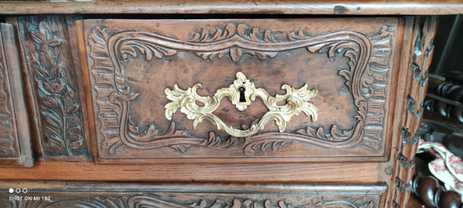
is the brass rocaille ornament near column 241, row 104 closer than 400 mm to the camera no
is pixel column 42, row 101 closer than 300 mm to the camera no
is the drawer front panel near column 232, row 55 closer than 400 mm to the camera no
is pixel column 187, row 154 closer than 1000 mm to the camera yes
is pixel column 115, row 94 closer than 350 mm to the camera no
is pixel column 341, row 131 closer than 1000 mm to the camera yes
